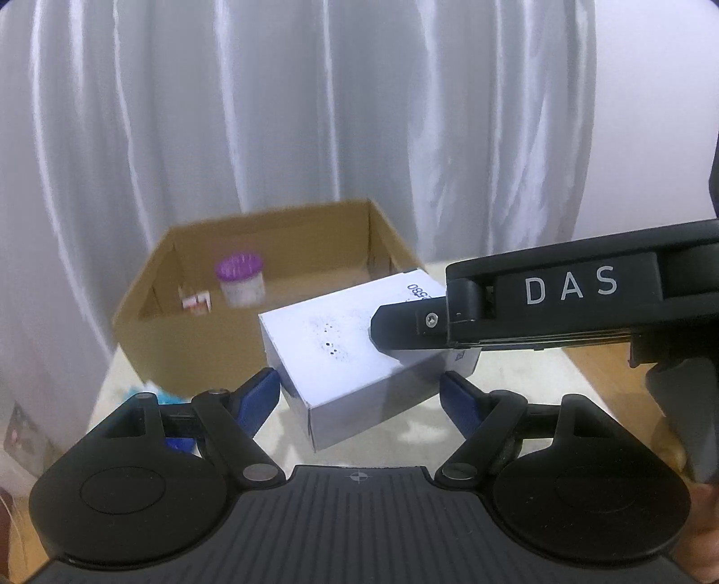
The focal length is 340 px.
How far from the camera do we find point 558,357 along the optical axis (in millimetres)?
332

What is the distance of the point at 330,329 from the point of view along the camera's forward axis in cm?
13.0

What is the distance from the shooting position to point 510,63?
44.8cm

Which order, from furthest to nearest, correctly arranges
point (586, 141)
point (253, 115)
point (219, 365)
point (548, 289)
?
point (586, 141), point (253, 115), point (219, 365), point (548, 289)

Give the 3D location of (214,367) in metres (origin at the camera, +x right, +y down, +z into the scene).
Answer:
(-0.131, 0.064, 0.279)

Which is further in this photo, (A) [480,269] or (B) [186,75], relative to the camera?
(B) [186,75]

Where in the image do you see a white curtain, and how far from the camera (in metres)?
(314, 112), 0.424 metres

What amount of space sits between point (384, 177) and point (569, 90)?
52.5 centimetres

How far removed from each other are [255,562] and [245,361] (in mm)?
260

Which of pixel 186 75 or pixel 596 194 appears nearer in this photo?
pixel 186 75

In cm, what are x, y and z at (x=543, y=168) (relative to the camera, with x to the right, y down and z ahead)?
(39.2, -27.2, 58.8)

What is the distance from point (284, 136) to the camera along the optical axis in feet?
1.380

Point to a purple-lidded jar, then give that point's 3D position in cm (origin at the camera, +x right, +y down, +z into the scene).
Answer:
[240,281], at (-14.4, -2.0, 39.1)

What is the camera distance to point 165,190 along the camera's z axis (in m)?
0.429

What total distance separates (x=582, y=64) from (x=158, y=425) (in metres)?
0.901

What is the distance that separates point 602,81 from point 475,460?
93.9cm

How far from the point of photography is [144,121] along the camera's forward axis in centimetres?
35.9

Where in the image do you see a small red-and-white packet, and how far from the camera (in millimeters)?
(197,302), 405 millimeters

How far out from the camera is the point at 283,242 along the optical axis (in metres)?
0.432

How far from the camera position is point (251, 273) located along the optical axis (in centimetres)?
39.6
